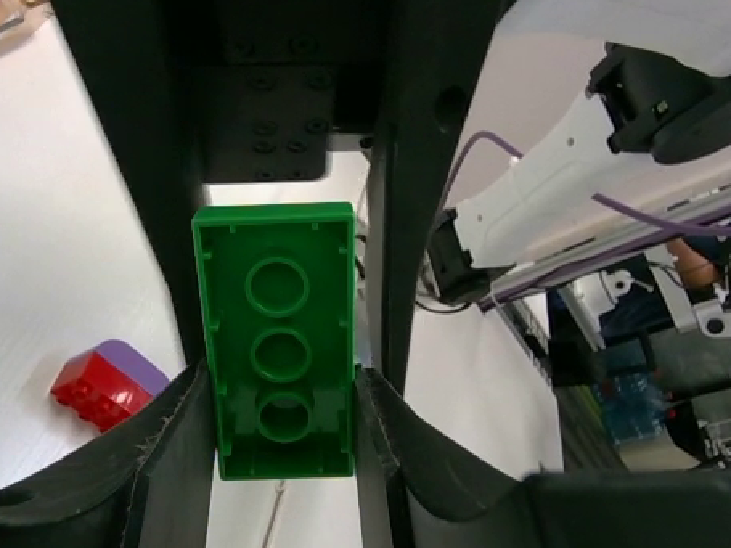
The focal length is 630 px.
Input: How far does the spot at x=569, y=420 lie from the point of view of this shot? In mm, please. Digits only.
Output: 3977
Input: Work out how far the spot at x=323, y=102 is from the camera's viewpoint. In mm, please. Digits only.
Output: 166
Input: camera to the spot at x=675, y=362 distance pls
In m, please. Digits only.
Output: 4.829
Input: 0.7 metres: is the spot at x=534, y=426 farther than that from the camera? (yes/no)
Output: Yes
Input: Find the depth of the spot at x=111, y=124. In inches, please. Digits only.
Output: 5.2
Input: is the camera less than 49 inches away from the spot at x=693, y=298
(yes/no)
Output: Yes
